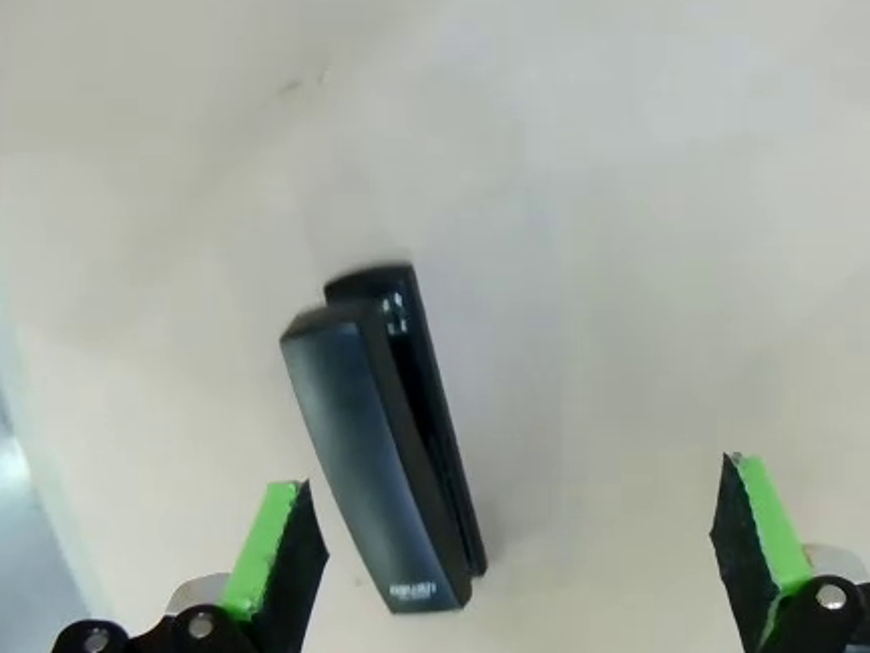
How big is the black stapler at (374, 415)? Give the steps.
Real size ≈ 12.1 cm
Endpoints: (340, 277), (423, 612)
Apparent size = √((423 - 340)² + (612 - 277)²) = 345 px
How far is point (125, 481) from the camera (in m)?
0.29
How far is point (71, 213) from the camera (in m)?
0.28
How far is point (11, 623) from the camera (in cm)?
150.7
